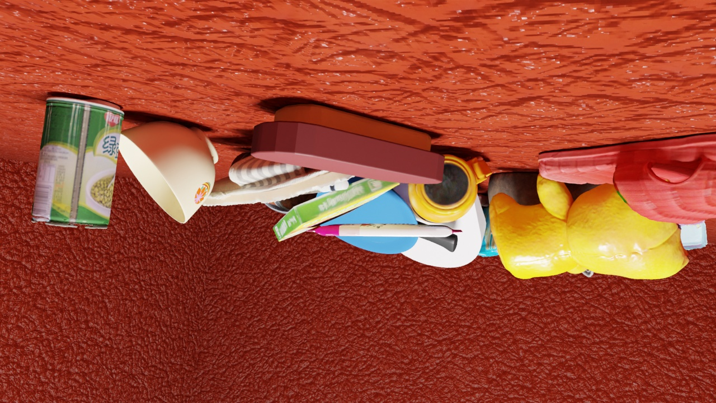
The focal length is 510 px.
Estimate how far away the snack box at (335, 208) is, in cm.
66.4
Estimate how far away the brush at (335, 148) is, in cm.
44.2
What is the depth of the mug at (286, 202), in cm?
74.5
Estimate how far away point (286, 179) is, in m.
0.568
